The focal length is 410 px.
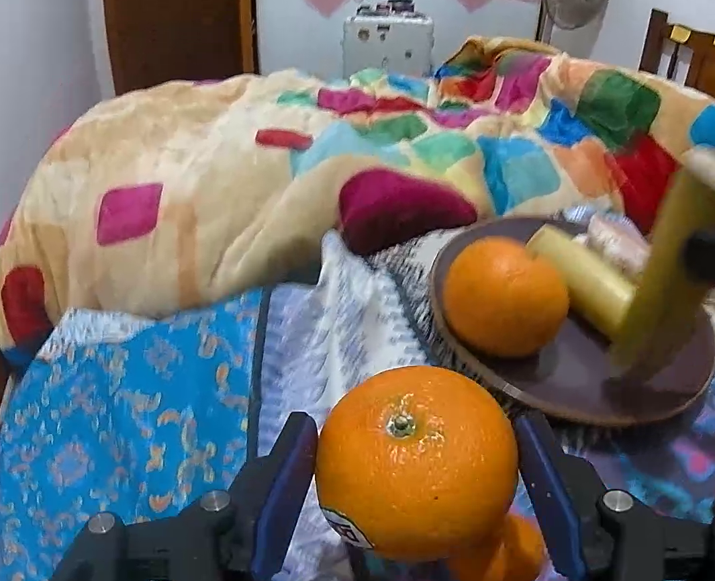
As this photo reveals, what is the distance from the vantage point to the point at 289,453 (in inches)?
3.75

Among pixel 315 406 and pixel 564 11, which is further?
pixel 564 11

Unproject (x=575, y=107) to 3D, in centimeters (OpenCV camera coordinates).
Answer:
(38.3, -34.5, 62.6)

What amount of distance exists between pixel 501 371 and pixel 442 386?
0.315ft

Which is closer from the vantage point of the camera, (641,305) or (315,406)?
(641,305)

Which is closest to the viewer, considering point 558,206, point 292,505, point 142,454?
point 292,505

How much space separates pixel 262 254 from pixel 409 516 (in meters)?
0.348

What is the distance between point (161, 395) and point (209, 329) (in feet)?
0.163

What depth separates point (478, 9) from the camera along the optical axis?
5.407 feet

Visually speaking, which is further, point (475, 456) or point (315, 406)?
point (315, 406)

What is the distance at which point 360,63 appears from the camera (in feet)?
4.870

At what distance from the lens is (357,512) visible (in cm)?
9.6

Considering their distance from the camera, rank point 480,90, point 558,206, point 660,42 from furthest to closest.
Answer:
point 660,42
point 480,90
point 558,206

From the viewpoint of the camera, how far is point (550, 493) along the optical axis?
7.7 cm

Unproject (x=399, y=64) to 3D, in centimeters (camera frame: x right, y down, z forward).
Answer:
(14.0, -90.8, 147.8)

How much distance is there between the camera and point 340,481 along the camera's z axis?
3.99 inches

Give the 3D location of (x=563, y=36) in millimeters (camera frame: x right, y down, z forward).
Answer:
(948, -1276, 1559)

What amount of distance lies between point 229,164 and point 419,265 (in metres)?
0.306

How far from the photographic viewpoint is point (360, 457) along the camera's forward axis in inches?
3.99

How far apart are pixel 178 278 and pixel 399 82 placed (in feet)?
2.492

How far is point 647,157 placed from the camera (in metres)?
0.499

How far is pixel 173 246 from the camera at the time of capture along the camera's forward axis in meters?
0.421

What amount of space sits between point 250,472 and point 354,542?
0.123 feet
